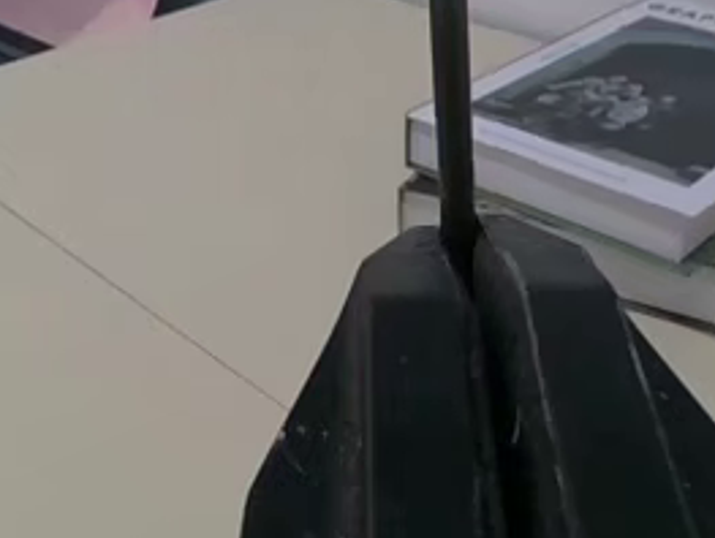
Prompt: Is the spot at pixel [694, 501] farther from the camera than the spot at pixel [678, 183], or is it the other way around?
Response: the spot at pixel [678, 183]

Prompt: For the spot at pixel [702, 501] and the spot at pixel [574, 58], which is farther from the camera?
Response: the spot at pixel [574, 58]

Prompt: i need the depth for the spot at pixel [661, 368]
Answer in inches. A rough figure will do.
Response: approx. 3 in

Prompt: Depth ordering question: the spot at pixel [131, 256] in front of the spot at pixel [411, 316] relative to the camera? Yes or no?
Response: no

